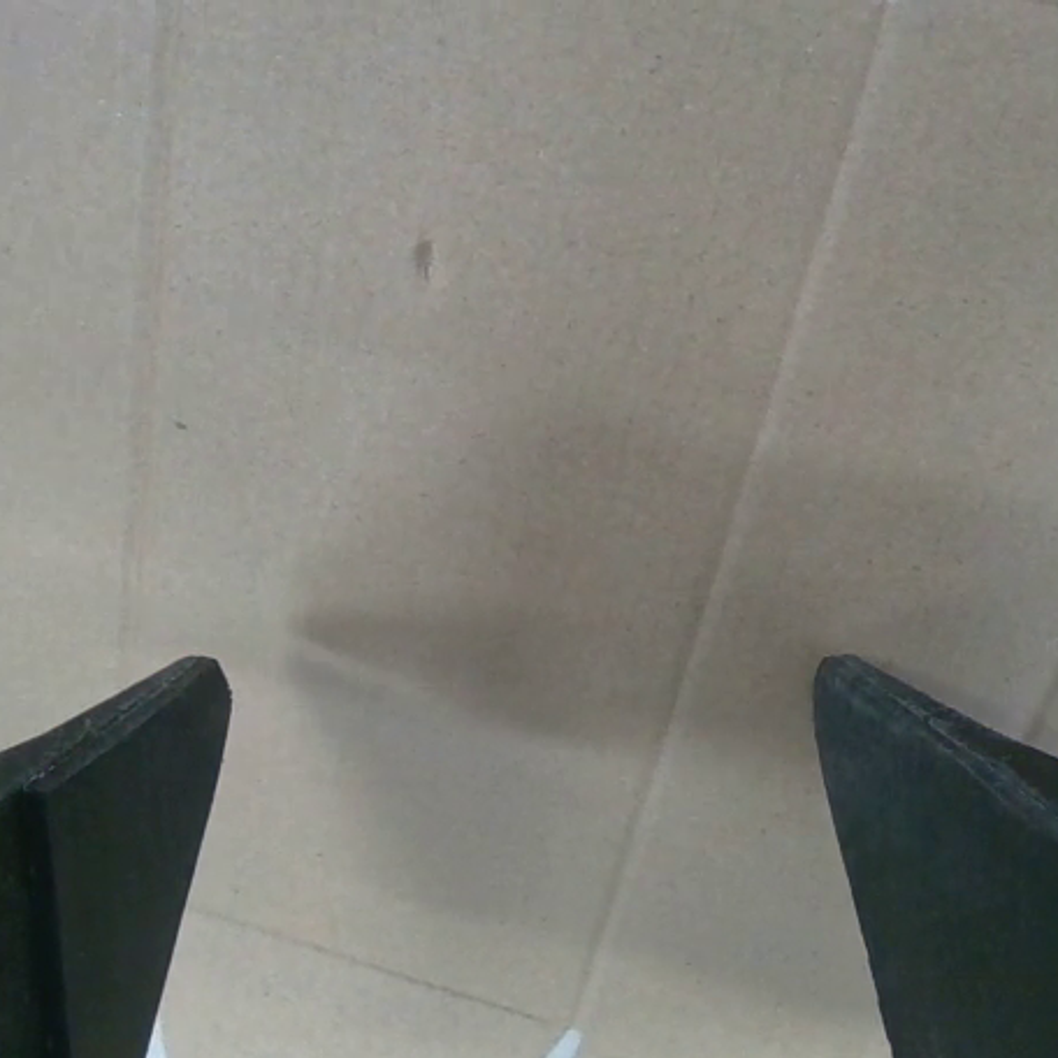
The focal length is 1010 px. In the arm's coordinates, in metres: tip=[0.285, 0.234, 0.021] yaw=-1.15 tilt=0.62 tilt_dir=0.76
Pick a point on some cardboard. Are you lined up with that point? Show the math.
Cardboard: pixel (525, 365)
Where the gripper would land if lowered vertically: (534, 647)
Error right in the image ≈ -0.001 m
Error up in the image ≈ 0.044 m
Image right, in the arm's axes = (cos(yaw), sin(yaw)) = (cos(-1.15), sin(-1.15)) = (0.408, -0.913)
Image up, in the arm's axes = (-sin(yaw), cos(yaw)) = (0.913, 0.408)
Move = error right × image right + error up × image up = -0.001 × (0.408, -0.913) + 0.044 × (0.913, 0.408) = (0.040, 0.019) m
Target = tip + move = (0.285, 0.234) + (0.040, 0.019) = (0.325, 0.253) m
Length of the move = √(0.040² + 0.019²) = 0.044 m
Lined up (within 0.02 m)? 0.044 ≥ 0.02, so no
